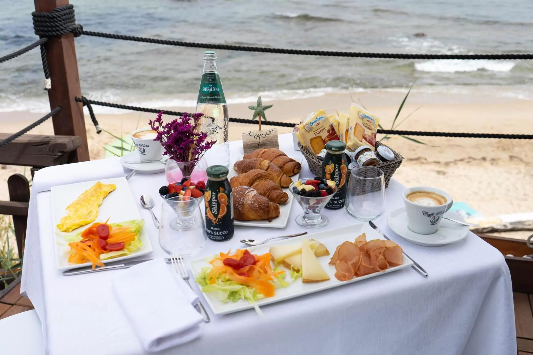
1. Say which is physically larger, the table knife seen at <108, 267> or the white saucer seen at <428, 240>.
1. the table knife
2. the white saucer
1. the table knife
2. Tell me which is bigger: the white rectangular plate seen at <299, 285> or the wicker basket.
1. the white rectangular plate
2. the wicker basket
1. the white rectangular plate
3. What's the range from the camera to the white rectangular plate seen at <299, 285>?
1. 0.74 m
2. 0.44 m
3. 1.24 m
4. 2.07 m
3. 1.24 m
4. Looking at this photo, what's the depth of the wicker basket?
1. 1.52 m
2. 0.81 m
3. 0.43 m
1. 1.52 m
